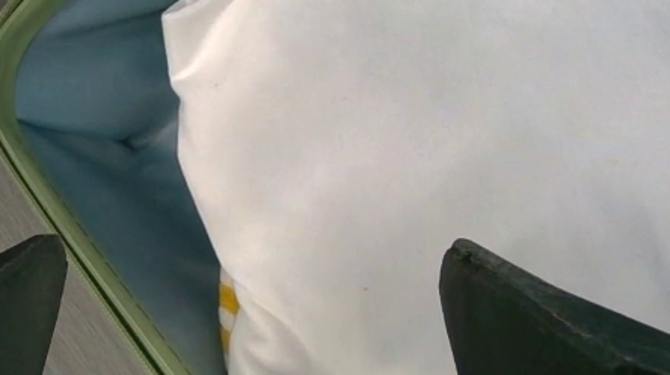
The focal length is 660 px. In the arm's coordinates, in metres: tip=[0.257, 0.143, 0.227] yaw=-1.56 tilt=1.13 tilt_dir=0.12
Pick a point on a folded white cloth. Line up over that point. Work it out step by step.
Folded white cloth: pixel (533, 107)
Going straight down, the gripper lands at: (311, 284)
Gap right in the image ≈ 0.082 m
Gap up in the image ≈ 0.059 m
Image right, in the arm's axes = (cos(yaw), sin(yaw)) = (cos(-1.56), sin(-1.56)) = (0.011, -1.000)
Image up, in the arm's axes = (-sin(yaw), cos(yaw)) = (1.000, 0.011)
Move = gap right × image right + gap up × image up = 0.082 × (0.011, -1.000) + 0.059 × (1.000, 0.011) = (0.060, -0.081) m
Goal = tip + move = (0.257, 0.143) + (0.060, -0.081) = (0.317, 0.062) m
Distance to move = √(0.060² + (-0.081)²) = 0.101 m
Lined up before the move (within 0.02 m)? 0.101 ≥ 0.02, so no
